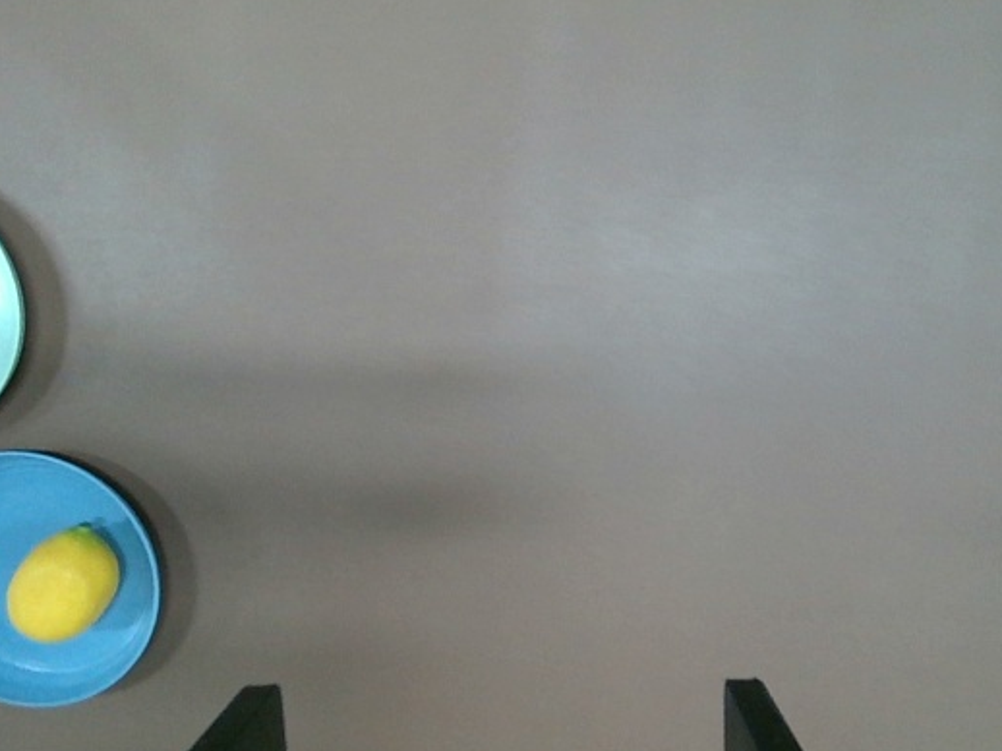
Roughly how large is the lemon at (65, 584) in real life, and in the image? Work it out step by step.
True size ≈ 8.2 cm
Edges: (23, 634), (103, 540)
Size in pixels = sqrt((103 - 23)^2 + (634 - 540)^2) = 123 px
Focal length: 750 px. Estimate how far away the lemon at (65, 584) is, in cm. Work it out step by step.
Distance = focal length * true size / size in pixels = 750 * 8.2 / 123 = 50.0 cm
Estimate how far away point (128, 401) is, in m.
0.552
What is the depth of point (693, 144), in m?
0.516
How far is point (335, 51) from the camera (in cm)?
51.1
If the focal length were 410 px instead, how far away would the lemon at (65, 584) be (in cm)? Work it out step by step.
Distance = focal length * true size / size in pixels = 410 * 8.2 / 123 = 27.3 cm
